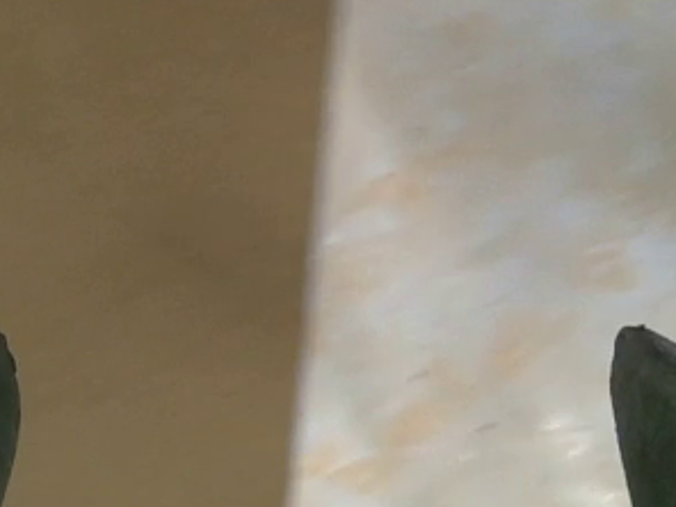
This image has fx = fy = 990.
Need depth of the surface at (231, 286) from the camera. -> about 0.230 metres
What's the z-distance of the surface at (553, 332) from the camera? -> about 0.190 metres
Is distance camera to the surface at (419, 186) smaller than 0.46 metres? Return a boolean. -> true
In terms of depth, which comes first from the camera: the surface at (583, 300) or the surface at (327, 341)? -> the surface at (583, 300)
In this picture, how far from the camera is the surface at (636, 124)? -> about 0.167 metres
